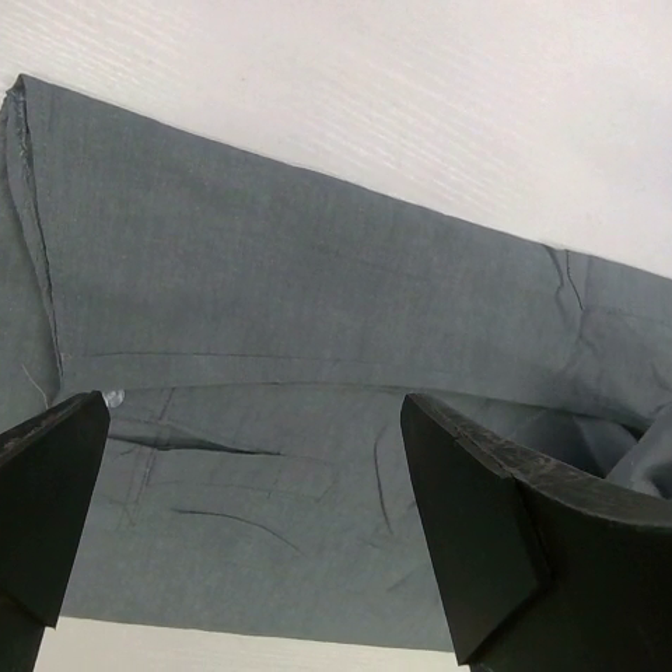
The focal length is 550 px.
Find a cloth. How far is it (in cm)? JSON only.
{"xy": [265, 301], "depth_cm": 26.7}
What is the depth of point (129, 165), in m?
0.236
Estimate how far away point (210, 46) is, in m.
0.238
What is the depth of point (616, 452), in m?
0.343
